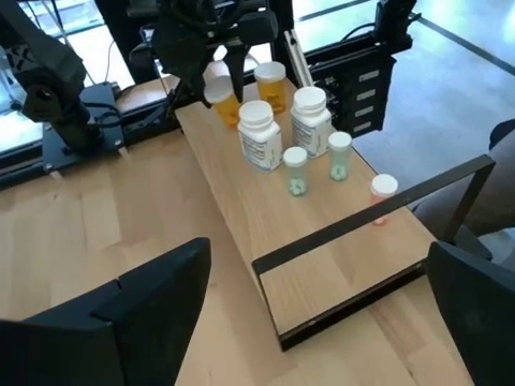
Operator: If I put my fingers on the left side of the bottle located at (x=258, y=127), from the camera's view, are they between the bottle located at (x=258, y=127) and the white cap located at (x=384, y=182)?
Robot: no
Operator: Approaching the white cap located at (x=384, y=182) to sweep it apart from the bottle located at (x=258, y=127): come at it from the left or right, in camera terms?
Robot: left
